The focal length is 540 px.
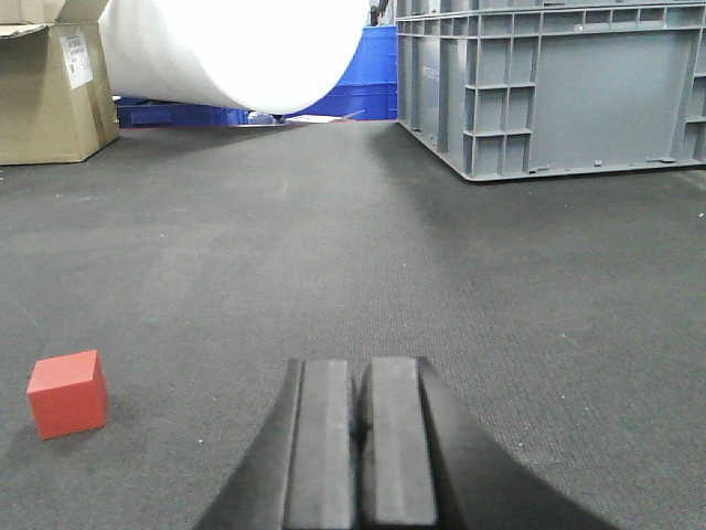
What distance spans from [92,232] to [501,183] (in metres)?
0.566

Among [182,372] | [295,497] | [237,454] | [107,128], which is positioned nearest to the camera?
[295,497]

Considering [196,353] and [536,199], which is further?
[536,199]

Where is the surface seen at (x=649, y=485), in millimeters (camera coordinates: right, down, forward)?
(153, 123, 287)

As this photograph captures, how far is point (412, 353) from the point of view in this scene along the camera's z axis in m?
0.415

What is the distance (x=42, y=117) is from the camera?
104.2 centimetres

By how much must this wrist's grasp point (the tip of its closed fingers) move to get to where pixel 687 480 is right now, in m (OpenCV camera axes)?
(0.174, 0.092, 0.168)

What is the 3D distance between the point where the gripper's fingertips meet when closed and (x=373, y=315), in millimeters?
353

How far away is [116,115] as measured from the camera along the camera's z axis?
126.9 centimetres

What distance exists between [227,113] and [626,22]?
1.075 meters

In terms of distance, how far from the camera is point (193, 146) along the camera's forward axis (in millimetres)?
1174

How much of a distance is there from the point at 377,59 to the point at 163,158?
27.19 inches

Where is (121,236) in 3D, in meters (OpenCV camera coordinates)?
(-0.283, -0.013, 0.677)

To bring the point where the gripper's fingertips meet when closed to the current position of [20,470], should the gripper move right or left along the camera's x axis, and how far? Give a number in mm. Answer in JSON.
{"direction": "left", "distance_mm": 192}

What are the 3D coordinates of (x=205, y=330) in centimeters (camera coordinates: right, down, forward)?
(-12.3, 7.0, 45.9)

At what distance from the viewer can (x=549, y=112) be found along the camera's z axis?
77.5 cm

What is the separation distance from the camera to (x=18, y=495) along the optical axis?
302 mm

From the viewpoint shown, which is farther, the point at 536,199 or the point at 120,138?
the point at 120,138

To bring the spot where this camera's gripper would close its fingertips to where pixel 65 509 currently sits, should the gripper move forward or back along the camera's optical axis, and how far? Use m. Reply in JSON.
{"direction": "forward", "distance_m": 0.171}

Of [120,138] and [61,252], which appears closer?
[61,252]

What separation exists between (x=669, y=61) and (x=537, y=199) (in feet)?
0.876

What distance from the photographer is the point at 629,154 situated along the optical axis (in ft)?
2.649

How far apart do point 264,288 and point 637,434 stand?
0.330 metres

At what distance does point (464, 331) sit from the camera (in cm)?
44.0

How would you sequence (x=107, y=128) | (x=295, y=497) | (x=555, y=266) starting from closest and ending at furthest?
(x=295, y=497) < (x=555, y=266) < (x=107, y=128)

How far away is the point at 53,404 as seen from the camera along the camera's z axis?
13.27 inches

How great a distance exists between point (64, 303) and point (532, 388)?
419 mm
